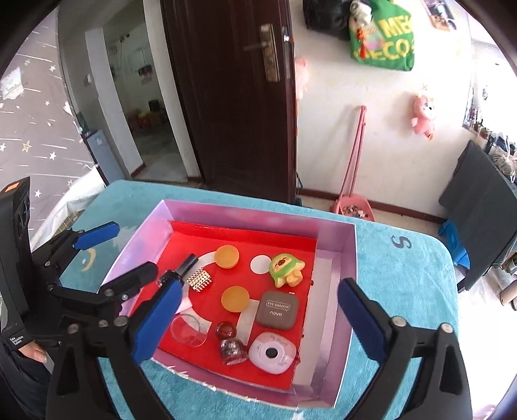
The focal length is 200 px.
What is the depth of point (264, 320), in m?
0.22
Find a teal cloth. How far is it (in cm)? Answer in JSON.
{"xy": [413, 282], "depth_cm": 23.3}
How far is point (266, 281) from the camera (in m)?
0.27
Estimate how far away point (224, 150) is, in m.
1.15
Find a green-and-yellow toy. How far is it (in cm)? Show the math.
Location: (286, 267)
Endpoints: (269, 270), (300, 270)
Size in the image = 300 - 269 = 31 px
Real size ≈ 4.1 cm
Depth = focal length · real size / size in the image = 200 · 4.1 / 31 = 26.5 cm
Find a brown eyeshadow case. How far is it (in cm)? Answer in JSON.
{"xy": [277, 311], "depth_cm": 22.3}
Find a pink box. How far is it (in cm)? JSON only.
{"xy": [318, 373], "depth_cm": 17.9}
